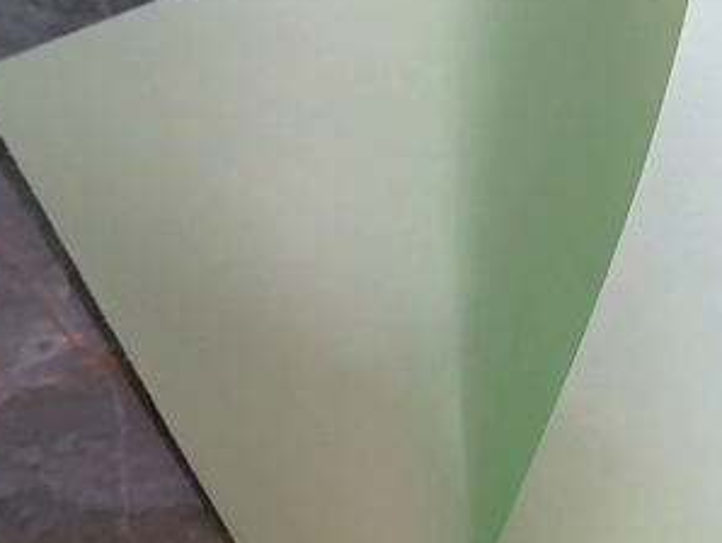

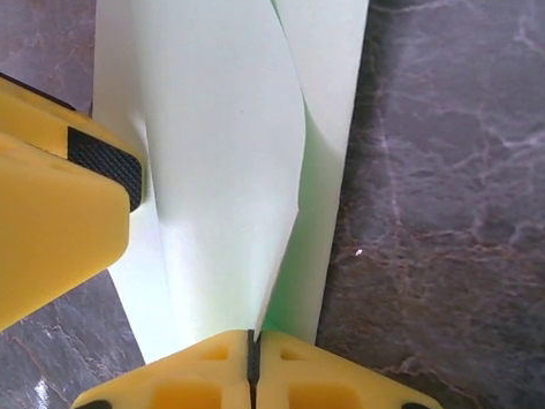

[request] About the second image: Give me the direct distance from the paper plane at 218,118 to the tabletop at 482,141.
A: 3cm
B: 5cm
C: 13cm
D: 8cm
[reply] B: 5cm
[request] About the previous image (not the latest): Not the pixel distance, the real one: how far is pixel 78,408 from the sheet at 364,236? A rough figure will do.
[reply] 3cm
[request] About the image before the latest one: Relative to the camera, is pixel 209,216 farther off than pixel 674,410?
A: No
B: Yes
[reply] A: No
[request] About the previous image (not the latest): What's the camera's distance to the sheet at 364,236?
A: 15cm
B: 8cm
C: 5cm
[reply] B: 8cm
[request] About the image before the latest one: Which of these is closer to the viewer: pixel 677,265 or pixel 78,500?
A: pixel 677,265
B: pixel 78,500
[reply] B: pixel 78,500
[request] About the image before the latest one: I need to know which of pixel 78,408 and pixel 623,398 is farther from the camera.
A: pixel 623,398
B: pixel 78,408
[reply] A: pixel 623,398
